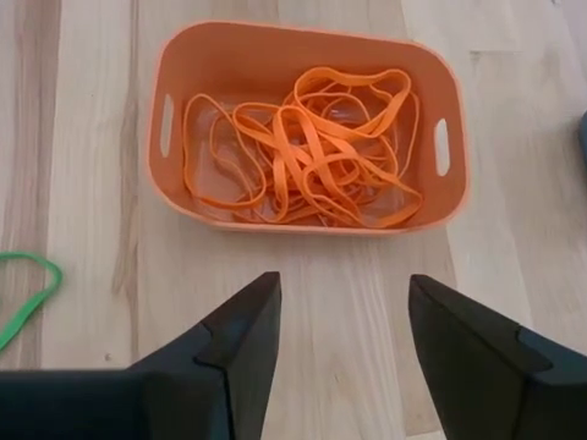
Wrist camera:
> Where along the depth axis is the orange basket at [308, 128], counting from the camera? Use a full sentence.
The camera's distance to the orange basket at [308, 128] comes out to 0.215m.
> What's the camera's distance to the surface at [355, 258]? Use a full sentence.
The surface at [355, 258] lies at roughly 0.238m from the camera.
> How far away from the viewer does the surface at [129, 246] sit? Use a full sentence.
The surface at [129, 246] lies at roughly 0.224m from the camera.
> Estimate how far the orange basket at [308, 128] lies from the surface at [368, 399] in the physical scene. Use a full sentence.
distance from the surface at [368, 399] to the orange basket at [308, 128] is roughly 0.152m
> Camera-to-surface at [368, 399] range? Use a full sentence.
The distance between the lens and the surface at [368, 399] is 0.217m.
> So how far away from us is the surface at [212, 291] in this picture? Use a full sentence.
The camera sees the surface at [212, 291] at a depth of 0.223m.
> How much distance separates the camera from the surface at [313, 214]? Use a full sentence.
The surface at [313, 214] sits 0.233m from the camera.
